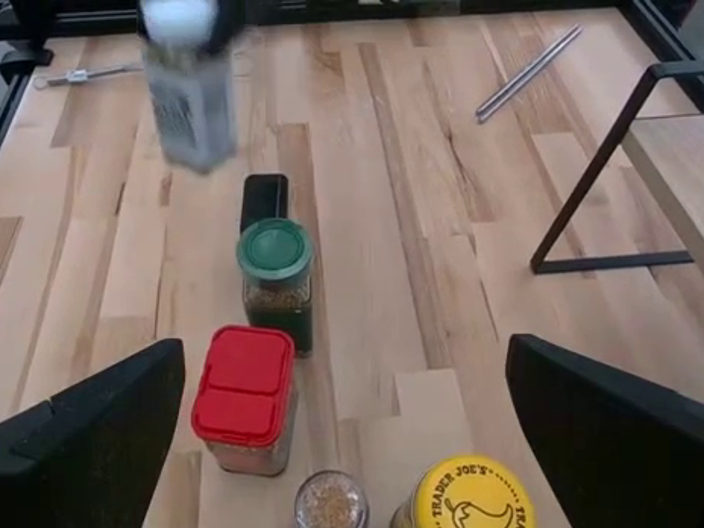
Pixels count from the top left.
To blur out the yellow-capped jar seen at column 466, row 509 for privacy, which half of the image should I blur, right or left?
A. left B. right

B

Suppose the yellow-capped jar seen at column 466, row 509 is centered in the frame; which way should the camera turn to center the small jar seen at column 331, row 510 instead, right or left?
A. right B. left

B

